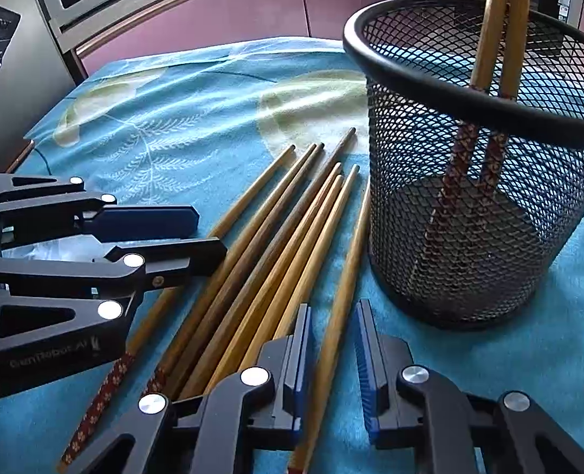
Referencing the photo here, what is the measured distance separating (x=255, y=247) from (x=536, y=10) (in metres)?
2.28

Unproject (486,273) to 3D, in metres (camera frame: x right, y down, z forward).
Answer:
(0.057, 0.011, 0.086)

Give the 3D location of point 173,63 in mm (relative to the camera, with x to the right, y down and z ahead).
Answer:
(-145, -201, 335)

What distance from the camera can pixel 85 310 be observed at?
0.08m

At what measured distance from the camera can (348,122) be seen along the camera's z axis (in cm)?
20.4

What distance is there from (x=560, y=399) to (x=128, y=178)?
28.0 centimetres

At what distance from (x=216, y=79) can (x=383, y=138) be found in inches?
9.70

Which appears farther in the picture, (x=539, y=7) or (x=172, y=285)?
(x=539, y=7)

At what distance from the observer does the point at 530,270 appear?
0.09 meters

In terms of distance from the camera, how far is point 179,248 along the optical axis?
0.14 metres

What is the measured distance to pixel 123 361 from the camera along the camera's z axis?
0.13 metres

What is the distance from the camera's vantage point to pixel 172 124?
9.77 inches

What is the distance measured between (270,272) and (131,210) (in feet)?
0.24

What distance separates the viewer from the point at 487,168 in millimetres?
61

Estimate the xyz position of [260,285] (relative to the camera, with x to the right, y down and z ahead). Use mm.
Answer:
(-14, 21, 145)

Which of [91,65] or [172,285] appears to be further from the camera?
[91,65]

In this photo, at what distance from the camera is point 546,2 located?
1147 mm

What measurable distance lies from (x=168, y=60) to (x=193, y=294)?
331mm

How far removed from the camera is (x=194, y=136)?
0.23 m

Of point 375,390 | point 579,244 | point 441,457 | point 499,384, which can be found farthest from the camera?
point 579,244

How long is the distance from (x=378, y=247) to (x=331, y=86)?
156 millimetres

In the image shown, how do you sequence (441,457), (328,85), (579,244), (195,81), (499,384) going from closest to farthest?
(441,457), (499,384), (579,244), (328,85), (195,81)

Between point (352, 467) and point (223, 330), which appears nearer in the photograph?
point (352, 467)
